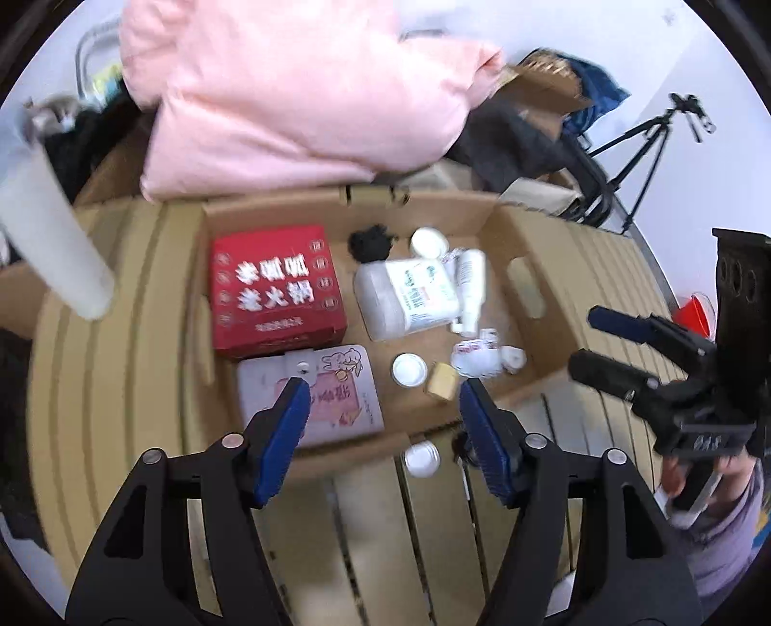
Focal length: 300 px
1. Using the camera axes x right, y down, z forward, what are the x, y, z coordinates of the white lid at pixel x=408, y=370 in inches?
[0.9, 2.1, 9.7]
